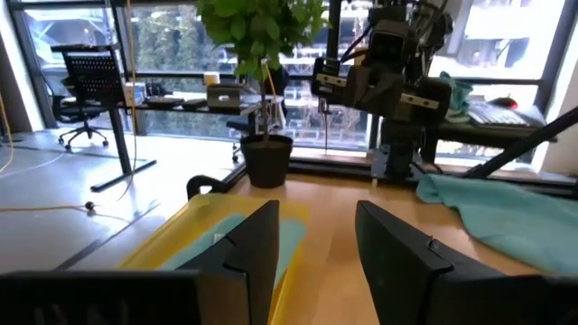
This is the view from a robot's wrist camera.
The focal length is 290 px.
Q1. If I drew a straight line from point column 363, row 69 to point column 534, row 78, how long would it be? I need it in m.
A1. 3.48 meters

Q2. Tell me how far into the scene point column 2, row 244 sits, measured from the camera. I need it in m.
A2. 1.81 meters

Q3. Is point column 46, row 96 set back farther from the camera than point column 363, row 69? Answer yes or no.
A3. yes

